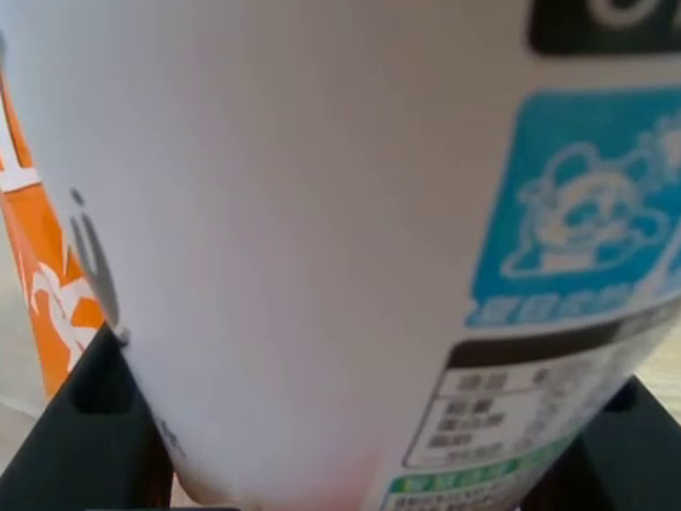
Of the surface at [633, 186] and the surface at [603, 449], which has the smaller depth? Reply in plain English.

It looks like the surface at [633, 186] is nearer.

Tell me the distance from the viewpoint to the surface at [179, 426]. Reply in plain English.

The depth is 7.0 cm.

Estimate the camera's range to the surface at [633, 470]. Reply in plain English.

Approximately 7.5 cm.

i need the depth for the surface at [371, 281]
Reply in plain English.

The camera is 4.7 cm from the surface at [371, 281].

Find the distance between the surface at [33, 71] and the camera. Reply in plain English.

The surface at [33, 71] sits about 4.5 cm away.

Guess how far the surface at [174, 407] is from the lens. Reply in plain English.

Depth: 6.8 cm.

